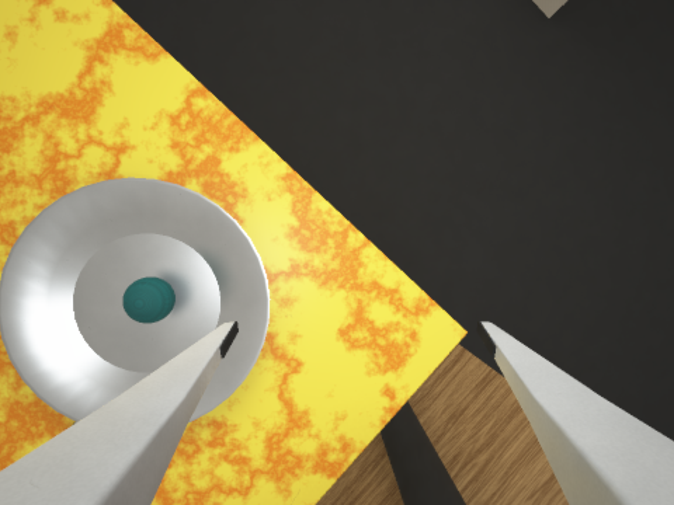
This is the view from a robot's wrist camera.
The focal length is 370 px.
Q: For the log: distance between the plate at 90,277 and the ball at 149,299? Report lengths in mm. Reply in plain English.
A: The ball at 149,299 lies at a distance from the plate at 90,277 of about 84 mm.
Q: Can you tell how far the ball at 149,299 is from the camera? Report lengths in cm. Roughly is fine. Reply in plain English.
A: The distance from the camera to the ball at 149,299 is 33 cm.
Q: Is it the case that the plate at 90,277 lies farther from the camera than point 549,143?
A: no
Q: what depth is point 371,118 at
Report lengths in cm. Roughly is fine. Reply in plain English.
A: The camera is separated from point 371,118 by 120 cm.
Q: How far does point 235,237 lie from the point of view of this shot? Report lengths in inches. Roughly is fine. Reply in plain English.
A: Relative to the camera, point 235,237 sits at a depth of 14 in.
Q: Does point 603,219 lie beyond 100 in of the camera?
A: no
